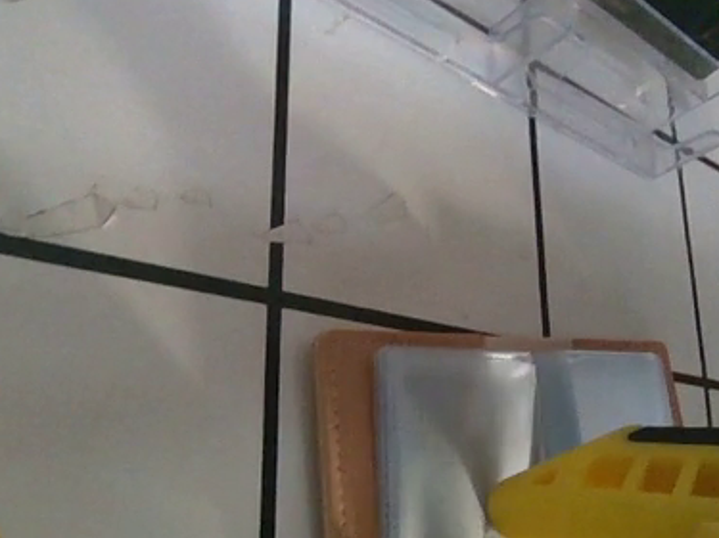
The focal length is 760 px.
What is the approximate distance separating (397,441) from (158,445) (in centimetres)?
5.6

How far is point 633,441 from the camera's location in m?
0.176

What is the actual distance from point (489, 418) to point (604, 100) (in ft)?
0.482

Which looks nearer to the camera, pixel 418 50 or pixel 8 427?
pixel 8 427

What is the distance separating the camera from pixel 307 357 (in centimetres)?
17.0

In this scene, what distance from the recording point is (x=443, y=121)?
221 mm

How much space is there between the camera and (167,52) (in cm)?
16.3

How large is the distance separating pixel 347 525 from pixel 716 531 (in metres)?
0.091

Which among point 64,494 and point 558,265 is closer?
point 64,494

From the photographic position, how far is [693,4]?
0.248 metres

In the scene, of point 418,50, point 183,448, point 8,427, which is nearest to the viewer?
point 8,427

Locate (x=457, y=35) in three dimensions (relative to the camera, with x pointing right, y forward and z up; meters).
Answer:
(0.029, 0.232, 0.071)

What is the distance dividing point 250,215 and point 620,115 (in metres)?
0.178

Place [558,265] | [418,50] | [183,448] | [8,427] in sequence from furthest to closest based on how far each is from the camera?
1. [558,265]
2. [418,50]
3. [183,448]
4. [8,427]

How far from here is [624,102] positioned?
0.293 m

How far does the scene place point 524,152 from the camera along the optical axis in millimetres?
245

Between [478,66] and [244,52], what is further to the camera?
[478,66]

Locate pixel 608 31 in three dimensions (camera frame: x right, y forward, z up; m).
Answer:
(0.080, 0.249, 0.077)

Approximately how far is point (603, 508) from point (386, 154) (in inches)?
3.98

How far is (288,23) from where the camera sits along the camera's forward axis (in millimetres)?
189

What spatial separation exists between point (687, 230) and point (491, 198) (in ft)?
0.408

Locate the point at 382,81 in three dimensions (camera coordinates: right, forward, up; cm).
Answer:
(0.6, 20.7, 5.1)

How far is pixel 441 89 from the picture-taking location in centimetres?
22.4
